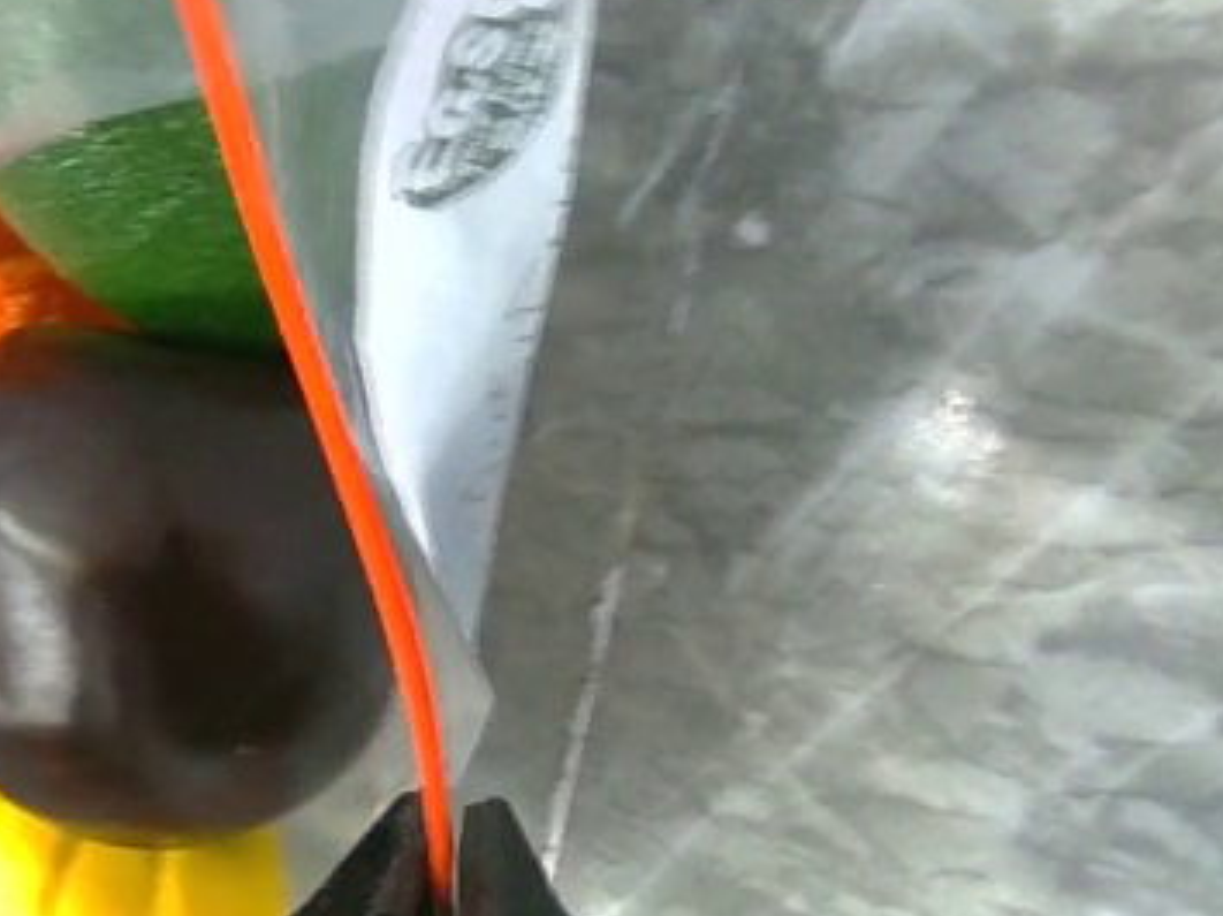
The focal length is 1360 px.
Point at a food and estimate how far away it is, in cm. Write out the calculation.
Pixel: (136, 599)
Opposite edges: (48, 329), (205, 834)
Apparent size = sqrt((205 - 48)^2 + (834 - 329)^2) = 529 px
Actual size: about 6.3 cm
Distance from the camera = focal length * actual size / apparent size = 1360 * 6.3 / 529 = 16.2 cm
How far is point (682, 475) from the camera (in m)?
0.232
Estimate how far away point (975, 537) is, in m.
0.207
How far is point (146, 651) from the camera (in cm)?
14.9
